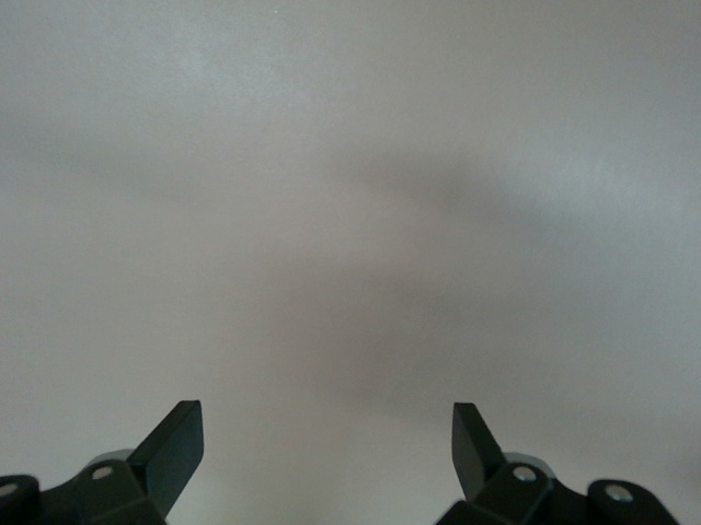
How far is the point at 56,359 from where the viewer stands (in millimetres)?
449

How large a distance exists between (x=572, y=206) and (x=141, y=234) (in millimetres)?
414

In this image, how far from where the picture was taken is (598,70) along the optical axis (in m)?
0.366

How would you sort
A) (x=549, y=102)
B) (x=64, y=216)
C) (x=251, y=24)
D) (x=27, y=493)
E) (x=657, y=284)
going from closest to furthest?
(x=27, y=493), (x=251, y=24), (x=549, y=102), (x=64, y=216), (x=657, y=284)

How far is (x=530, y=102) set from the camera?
374 mm

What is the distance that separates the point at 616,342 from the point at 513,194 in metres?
0.207

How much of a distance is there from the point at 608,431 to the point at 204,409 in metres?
0.465

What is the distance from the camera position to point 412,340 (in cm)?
44.7

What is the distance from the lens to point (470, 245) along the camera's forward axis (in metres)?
0.415

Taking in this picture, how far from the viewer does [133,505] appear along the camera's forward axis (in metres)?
0.086

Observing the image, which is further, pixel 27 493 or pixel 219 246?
pixel 219 246

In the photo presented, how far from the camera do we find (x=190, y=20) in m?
0.349

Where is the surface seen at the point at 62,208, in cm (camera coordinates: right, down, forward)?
(-27.5, -5.6, 39.7)

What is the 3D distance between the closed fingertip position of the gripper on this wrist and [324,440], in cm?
35.2

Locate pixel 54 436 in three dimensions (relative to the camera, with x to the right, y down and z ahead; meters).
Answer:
(-0.343, 0.194, 0.481)

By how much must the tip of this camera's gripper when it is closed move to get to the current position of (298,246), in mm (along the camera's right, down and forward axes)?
(-44, -82, 248)

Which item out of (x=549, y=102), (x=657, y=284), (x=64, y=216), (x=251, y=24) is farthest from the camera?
(x=657, y=284)

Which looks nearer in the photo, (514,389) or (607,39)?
(607,39)

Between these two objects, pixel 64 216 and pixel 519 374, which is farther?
pixel 519 374

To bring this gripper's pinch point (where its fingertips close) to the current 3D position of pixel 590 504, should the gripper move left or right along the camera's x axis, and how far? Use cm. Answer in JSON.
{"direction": "right", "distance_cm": 6.5}

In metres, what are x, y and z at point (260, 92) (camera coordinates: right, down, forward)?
(-0.082, -0.152, 0.367)

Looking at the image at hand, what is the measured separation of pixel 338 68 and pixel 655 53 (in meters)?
0.273

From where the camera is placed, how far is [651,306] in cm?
44.0

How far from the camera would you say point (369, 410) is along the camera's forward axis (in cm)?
47.5

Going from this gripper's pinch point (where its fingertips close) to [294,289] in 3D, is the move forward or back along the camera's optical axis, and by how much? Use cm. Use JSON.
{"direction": "forward", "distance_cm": 26.3}

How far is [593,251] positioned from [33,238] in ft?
1.796

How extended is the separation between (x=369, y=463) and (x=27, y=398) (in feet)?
1.277
